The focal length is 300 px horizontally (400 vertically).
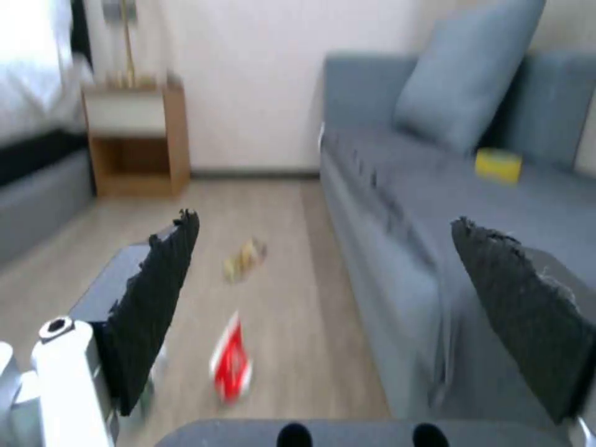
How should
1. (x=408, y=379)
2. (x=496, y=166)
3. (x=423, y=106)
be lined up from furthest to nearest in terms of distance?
1. (x=423, y=106)
2. (x=496, y=166)
3. (x=408, y=379)

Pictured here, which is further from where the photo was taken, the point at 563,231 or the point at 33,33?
the point at 33,33

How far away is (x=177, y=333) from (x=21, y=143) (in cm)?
90.3

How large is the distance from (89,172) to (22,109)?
0.415 m

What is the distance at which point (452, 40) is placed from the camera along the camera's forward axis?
50.65 inches

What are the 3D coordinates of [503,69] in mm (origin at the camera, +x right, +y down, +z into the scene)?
(721, -411, 1062)

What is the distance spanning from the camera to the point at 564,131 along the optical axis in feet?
3.308

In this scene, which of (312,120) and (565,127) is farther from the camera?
(312,120)

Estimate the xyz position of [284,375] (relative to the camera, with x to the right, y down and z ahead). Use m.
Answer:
(-0.036, 0.279, 0.746)

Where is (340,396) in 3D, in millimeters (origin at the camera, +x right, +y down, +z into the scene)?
(96, 300, 703)

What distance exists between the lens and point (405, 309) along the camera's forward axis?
0.526 metres

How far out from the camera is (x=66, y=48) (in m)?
1.476

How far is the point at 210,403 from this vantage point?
0.676 m

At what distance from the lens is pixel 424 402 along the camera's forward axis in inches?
22.02

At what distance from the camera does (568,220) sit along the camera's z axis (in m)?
0.649

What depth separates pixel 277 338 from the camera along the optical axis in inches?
33.28

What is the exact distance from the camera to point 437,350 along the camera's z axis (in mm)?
464

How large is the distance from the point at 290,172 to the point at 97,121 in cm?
105.8

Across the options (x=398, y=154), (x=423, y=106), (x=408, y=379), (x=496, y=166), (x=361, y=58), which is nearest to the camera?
(x=408, y=379)

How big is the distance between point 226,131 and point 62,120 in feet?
2.622

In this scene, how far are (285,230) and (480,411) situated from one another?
1003 millimetres

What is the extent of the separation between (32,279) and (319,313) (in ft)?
3.189

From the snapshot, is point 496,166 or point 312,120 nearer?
point 496,166
